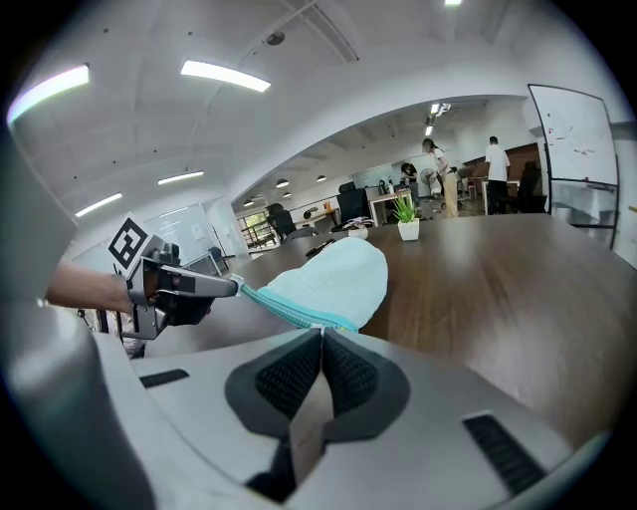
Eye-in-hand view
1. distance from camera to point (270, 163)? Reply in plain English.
It's roughly 3.26 m from the lens.
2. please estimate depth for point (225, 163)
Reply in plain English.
Roughly 4.06 m.
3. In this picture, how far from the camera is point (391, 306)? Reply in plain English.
Its depth is about 0.18 m.
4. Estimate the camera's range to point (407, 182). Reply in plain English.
It's roughly 3.95 m from the lens.
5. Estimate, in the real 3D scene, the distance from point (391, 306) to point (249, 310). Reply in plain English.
About 0.26 m apart.
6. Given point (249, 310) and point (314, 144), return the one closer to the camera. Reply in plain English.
Point (249, 310) is nearer the lens.
